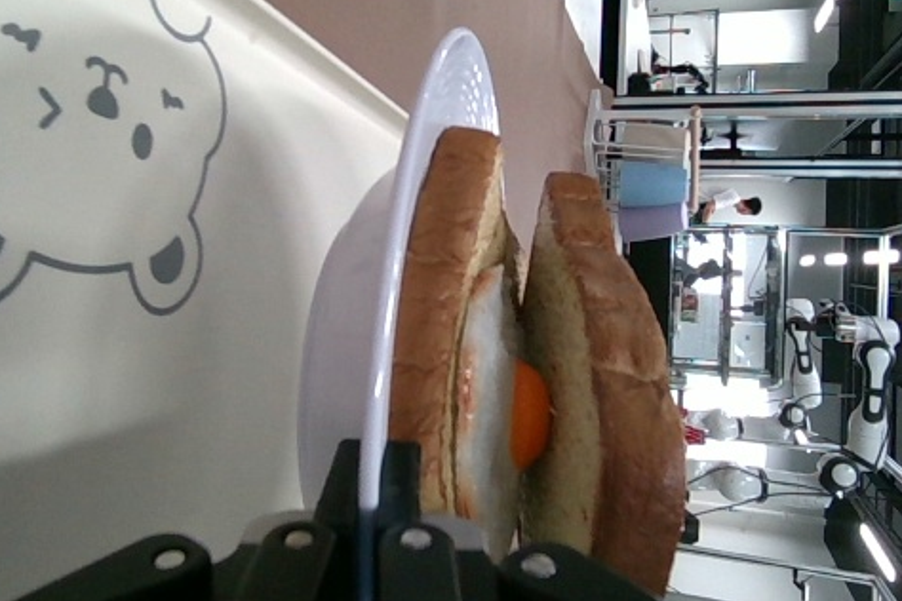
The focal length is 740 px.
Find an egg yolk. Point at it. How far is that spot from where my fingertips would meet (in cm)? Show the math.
Where the fingertips would meet: at (376, 509), depth: about 16.4 cm
Egg yolk: at (528, 415), depth: about 20.4 cm
Forward = object depth - fingertip depth = 20.4 - 16.4 = 4.0 cm
Right of the fingertips: about 3.9 cm
Down from the fingertips: about -1.1 cm
Distance = sqrt(forward^2 + right^2 + down^2) = sqrt(4.0^2 + 3.9^2 + (-1.1)^2) = 5.7 cm
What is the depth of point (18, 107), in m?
0.18
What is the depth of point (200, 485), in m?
0.25
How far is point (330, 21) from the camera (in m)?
0.34
